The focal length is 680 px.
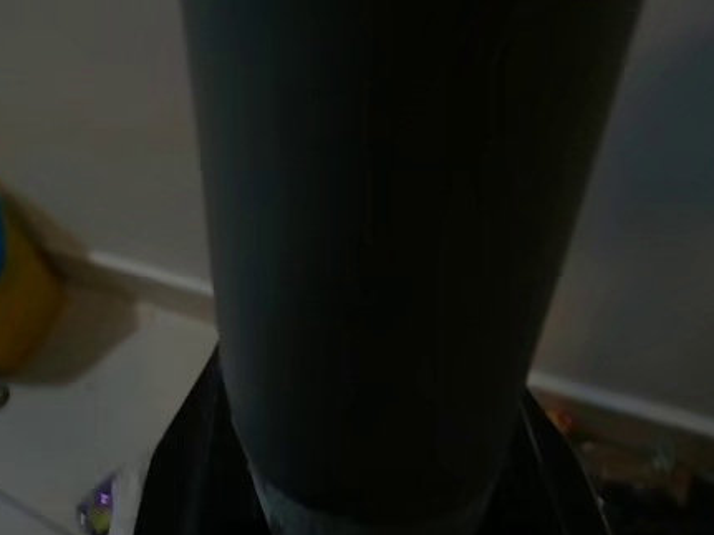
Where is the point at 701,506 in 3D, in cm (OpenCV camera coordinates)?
(34.4, 23.9, 69.2)

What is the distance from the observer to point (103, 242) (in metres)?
0.914

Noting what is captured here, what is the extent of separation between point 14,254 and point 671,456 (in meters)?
0.876

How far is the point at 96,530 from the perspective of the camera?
0.748 m

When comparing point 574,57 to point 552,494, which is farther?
point 552,494

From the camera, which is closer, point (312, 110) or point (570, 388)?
point (312, 110)

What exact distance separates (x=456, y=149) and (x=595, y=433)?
75.2cm

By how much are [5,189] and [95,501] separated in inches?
18.29

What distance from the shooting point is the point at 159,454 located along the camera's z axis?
0.070 m

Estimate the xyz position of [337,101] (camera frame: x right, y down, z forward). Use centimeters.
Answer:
(-0.1, -1.1, 4.5)

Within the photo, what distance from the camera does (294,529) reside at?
6.3 centimetres

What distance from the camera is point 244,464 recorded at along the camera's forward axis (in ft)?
0.220

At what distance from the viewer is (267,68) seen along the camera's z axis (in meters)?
0.046

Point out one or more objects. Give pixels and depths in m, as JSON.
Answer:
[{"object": "thin dark broom pole", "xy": [408, 186], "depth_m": 0.048}]

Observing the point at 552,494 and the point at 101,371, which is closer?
the point at 552,494

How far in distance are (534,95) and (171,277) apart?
0.899m

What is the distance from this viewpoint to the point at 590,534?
0.067 meters

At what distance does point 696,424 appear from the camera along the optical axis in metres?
0.661
